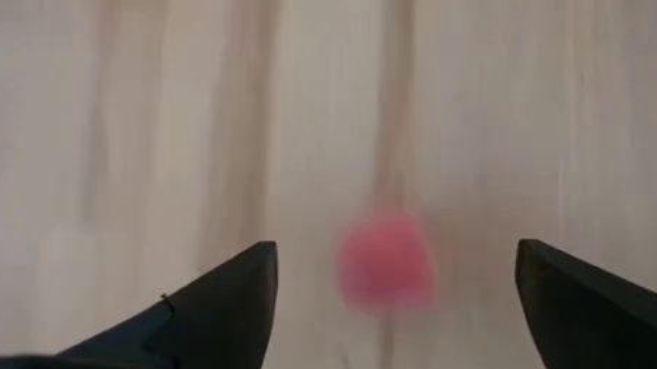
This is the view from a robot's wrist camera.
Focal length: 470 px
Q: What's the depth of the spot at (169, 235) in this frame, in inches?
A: Approximately 6.9in.
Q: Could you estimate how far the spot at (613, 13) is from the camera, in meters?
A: Approximately 0.136m.
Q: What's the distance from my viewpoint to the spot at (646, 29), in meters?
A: Approximately 0.134m.
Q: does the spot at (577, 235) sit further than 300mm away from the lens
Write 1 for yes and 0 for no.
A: 0
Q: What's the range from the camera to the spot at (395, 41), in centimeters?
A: Approximately 15.5cm.
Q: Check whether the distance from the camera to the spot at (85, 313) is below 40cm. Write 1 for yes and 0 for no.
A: 1
